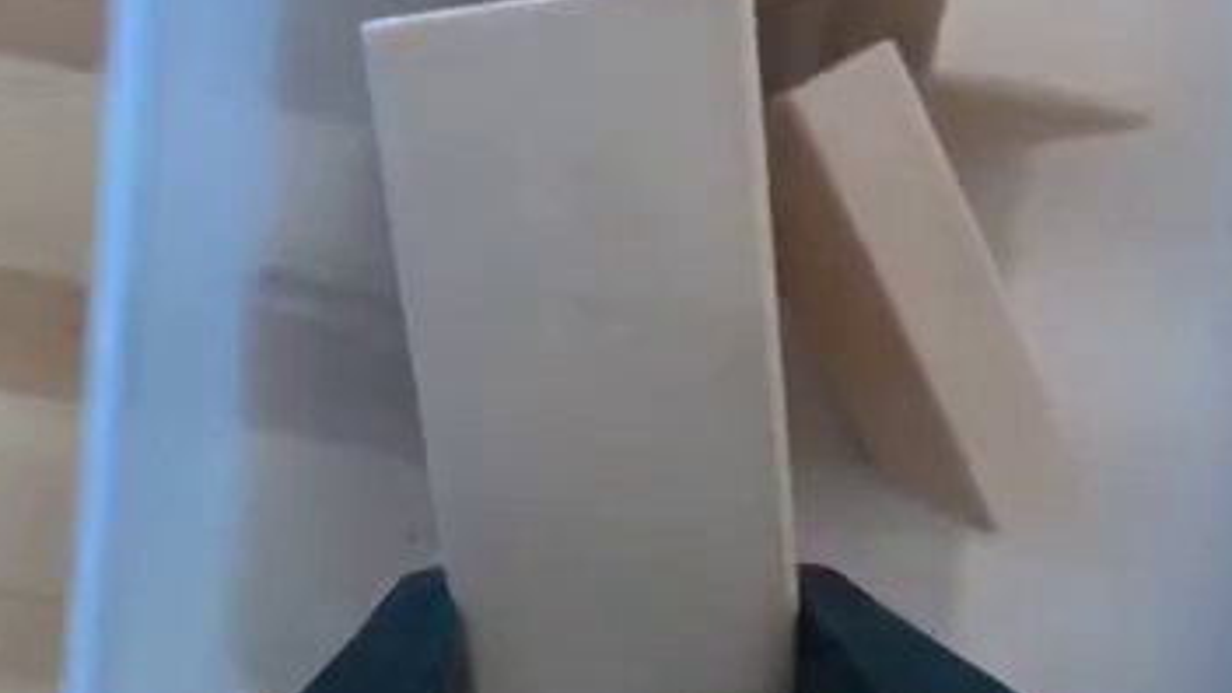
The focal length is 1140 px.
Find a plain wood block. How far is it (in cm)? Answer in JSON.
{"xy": [565, 103], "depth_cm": 9.3}
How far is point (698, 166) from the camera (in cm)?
9.4
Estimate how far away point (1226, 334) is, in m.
0.177
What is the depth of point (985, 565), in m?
0.178
